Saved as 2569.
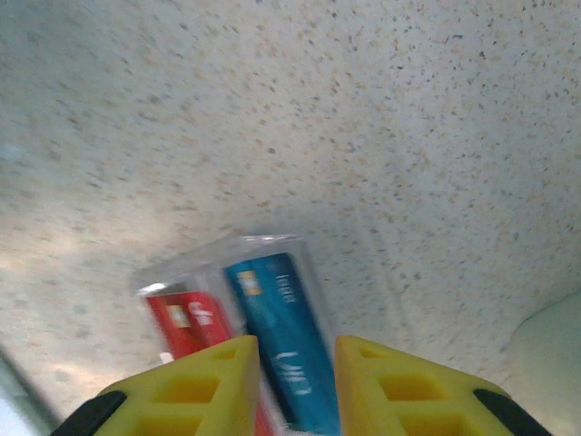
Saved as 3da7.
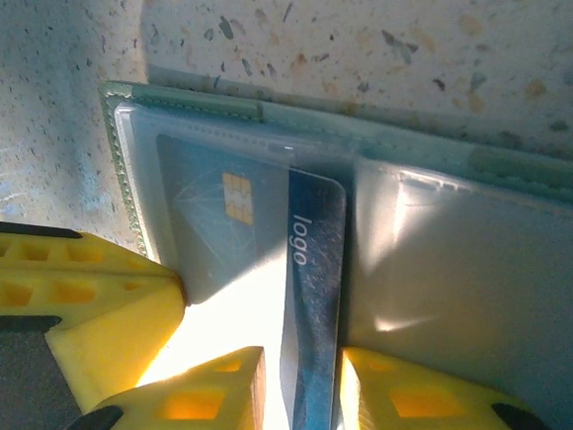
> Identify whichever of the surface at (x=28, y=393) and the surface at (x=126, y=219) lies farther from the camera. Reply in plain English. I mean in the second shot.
As for the surface at (x=28, y=393) and the surface at (x=126, y=219), the farther away is the surface at (x=126, y=219).
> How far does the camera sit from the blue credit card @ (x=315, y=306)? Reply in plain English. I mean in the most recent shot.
The blue credit card @ (x=315, y=306) has a depth from the camera of 8.5 cm.
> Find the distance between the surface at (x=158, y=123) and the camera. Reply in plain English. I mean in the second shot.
The image puts the surface at (x=158, y=123) at a depth of 9.9 cm.
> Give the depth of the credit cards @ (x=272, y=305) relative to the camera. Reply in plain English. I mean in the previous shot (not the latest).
The range from the camera to the credit cards @ (x=272, y=305) is 14.1 cm.
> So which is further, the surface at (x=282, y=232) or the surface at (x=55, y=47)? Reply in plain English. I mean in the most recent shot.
Given the surface at (x=282, y=232) and the surface at (x=55, y=47), the farther one from the lens is the surface at (x=55, y=47).
